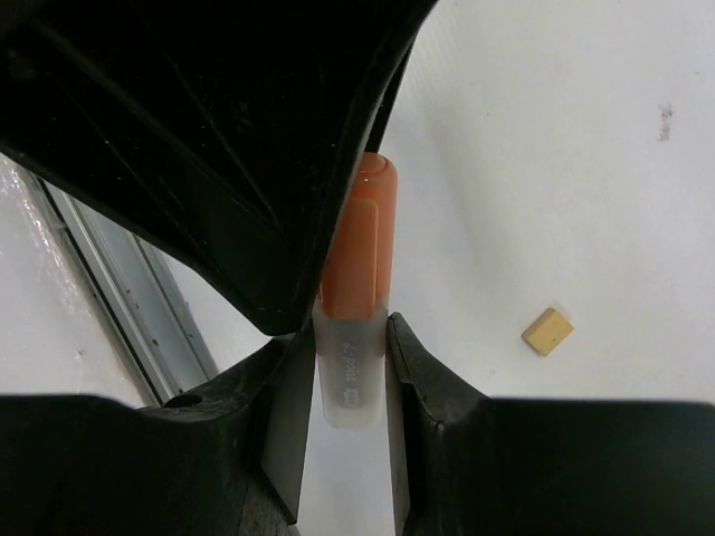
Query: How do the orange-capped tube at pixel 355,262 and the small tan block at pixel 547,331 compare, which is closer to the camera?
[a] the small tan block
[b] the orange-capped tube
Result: b
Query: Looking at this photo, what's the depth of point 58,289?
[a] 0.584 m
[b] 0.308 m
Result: b
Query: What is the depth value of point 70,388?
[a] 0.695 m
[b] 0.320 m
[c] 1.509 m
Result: b
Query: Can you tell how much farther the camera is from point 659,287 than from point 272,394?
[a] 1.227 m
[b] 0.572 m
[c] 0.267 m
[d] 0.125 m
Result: c
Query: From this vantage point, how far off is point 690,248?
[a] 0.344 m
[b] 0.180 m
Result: a
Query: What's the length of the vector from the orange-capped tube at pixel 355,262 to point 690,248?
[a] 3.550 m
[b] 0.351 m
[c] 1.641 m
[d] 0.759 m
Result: b
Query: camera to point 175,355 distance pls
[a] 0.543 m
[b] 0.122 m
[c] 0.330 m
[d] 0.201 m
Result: c
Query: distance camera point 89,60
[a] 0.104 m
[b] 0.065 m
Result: b
